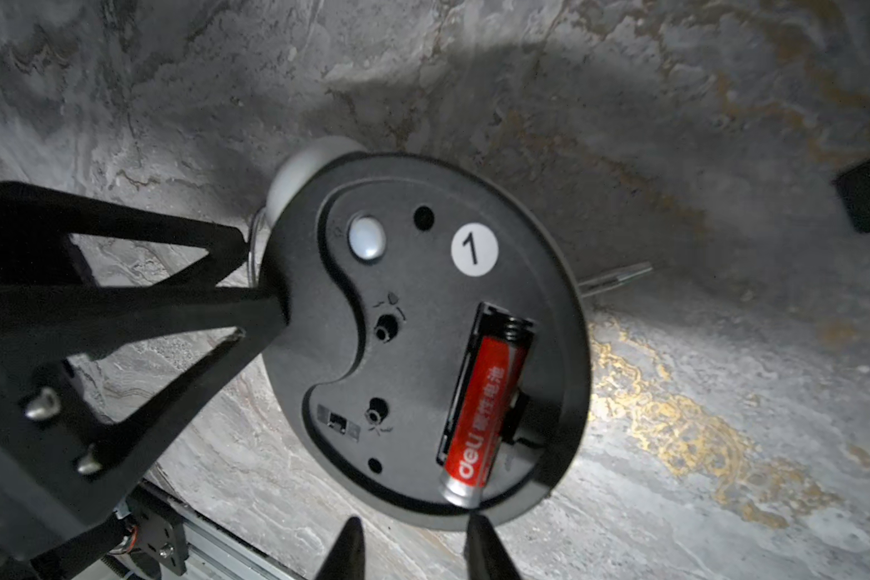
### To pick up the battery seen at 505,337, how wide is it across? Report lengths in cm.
Best guess: 1.4 centimetres.

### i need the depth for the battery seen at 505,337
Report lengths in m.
About 0.101 metres from the camera.

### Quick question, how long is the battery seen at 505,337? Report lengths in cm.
It's 5.6 centimetres long.

